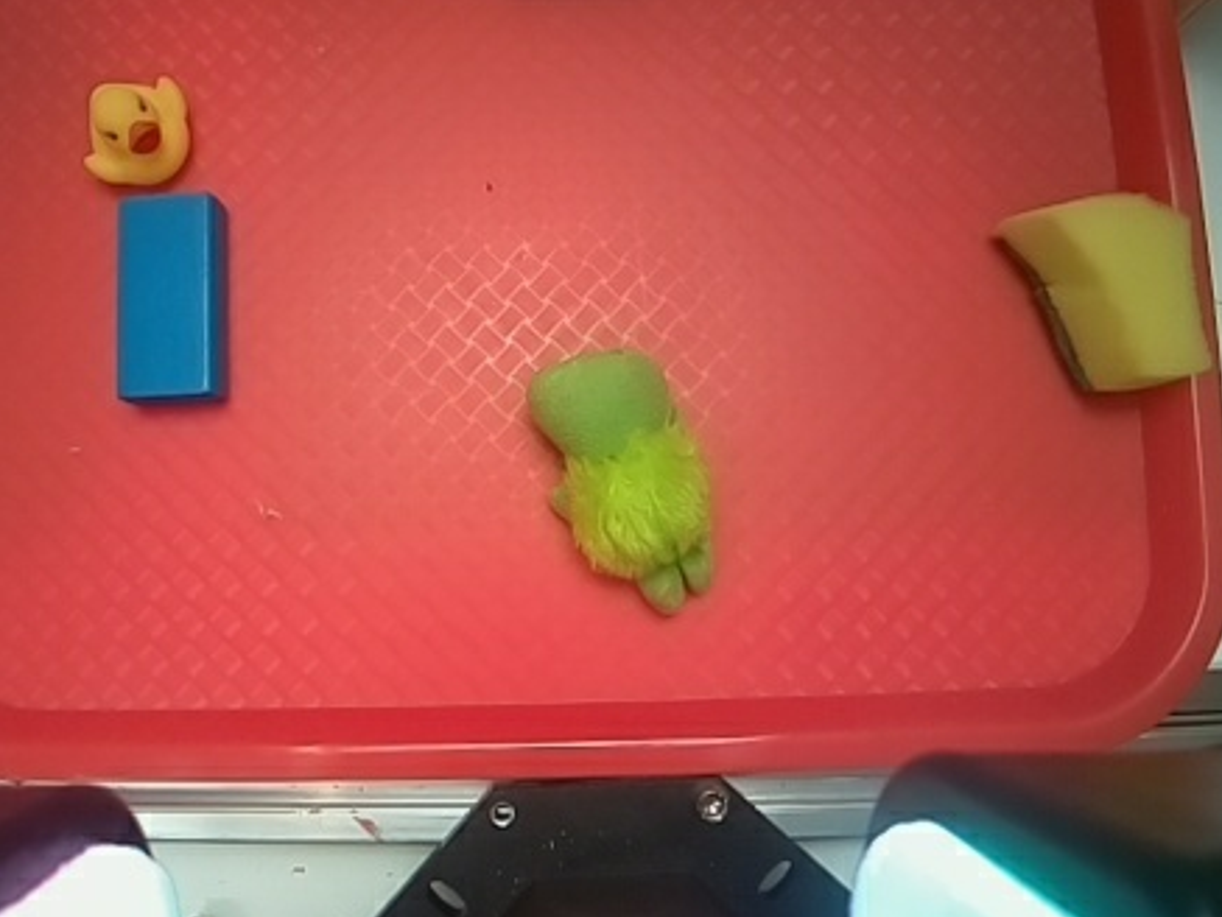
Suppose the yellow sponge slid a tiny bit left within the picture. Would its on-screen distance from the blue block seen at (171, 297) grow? no
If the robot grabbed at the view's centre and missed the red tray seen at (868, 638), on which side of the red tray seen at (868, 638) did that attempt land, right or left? left
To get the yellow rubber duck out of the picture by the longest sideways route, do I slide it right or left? right
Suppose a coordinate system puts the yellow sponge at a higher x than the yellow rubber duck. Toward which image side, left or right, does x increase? right
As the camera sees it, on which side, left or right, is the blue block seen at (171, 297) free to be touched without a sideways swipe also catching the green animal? left
